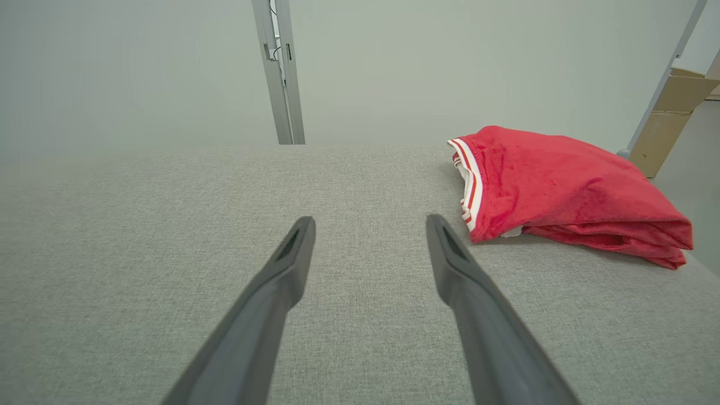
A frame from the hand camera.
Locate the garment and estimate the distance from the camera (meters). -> (562, 191), 0.253 m
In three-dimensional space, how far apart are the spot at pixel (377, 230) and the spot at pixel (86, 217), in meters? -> About 0.320 m.
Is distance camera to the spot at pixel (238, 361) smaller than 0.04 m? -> Nope.
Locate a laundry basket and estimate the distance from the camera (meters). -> I don't see a laundry basket.
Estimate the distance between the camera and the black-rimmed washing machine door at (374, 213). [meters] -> I can't find the black-rimmed washing machine door in this picture.
